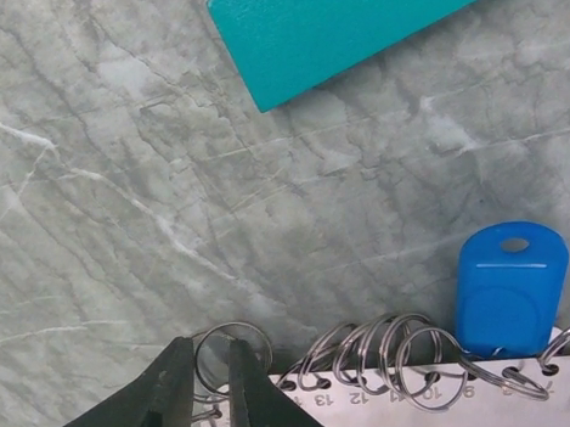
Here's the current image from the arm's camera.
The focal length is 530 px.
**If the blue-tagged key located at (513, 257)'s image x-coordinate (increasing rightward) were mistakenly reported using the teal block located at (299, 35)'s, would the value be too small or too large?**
too small

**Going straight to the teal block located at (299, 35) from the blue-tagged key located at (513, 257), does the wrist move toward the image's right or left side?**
left

